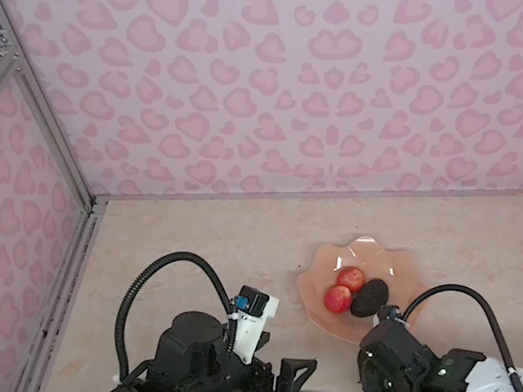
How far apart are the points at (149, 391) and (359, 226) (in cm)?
69.3
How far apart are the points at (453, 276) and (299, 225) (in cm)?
35.6
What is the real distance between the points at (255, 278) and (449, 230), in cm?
45.6
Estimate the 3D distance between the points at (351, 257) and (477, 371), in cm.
48.1
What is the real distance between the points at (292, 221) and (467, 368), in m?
0.65
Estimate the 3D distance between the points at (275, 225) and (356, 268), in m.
0.24
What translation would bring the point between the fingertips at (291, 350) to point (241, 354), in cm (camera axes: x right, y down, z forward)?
-6.1, -1.3, -8.5
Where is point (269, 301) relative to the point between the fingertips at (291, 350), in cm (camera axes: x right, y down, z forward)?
-2.6, -8.1, -8.6
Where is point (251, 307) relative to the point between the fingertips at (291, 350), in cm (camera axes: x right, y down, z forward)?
-4.7, -7.6, -10.5
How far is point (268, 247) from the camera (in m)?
1.14
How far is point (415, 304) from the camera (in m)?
0.79
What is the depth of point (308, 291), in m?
1.02
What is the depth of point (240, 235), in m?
1.17
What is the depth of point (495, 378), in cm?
58.5
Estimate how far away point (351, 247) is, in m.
1.07
